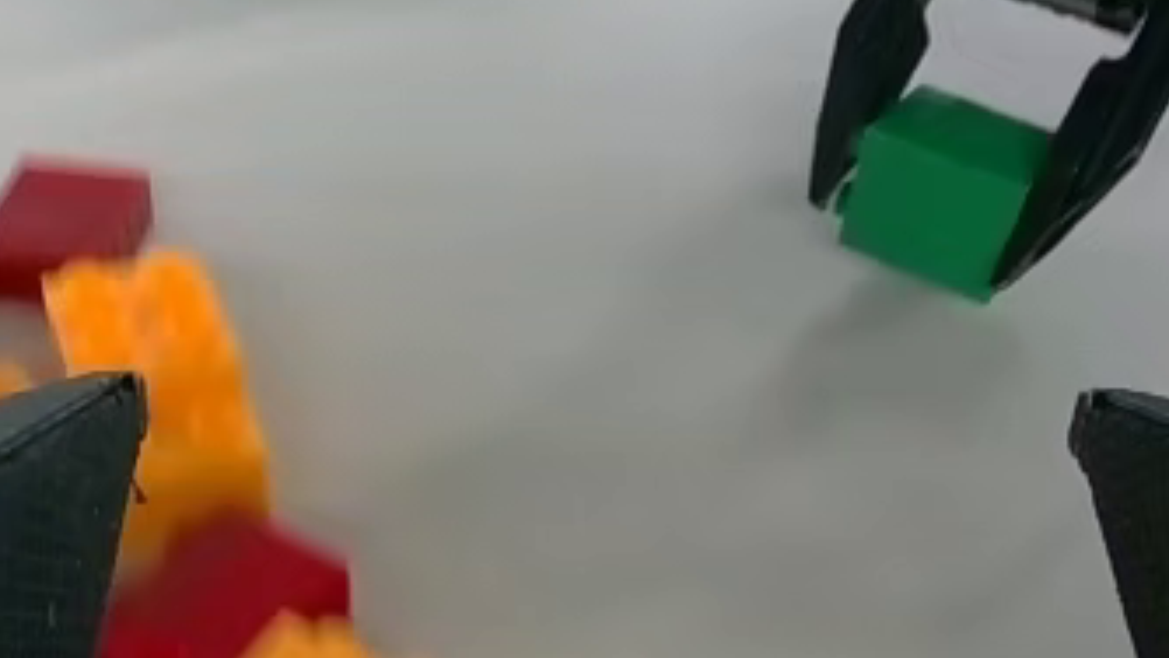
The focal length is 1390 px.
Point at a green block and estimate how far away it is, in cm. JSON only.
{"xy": [946, 162], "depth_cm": 32.3}
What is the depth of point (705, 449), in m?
0.291
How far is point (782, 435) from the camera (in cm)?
29.6
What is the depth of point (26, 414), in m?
0.088
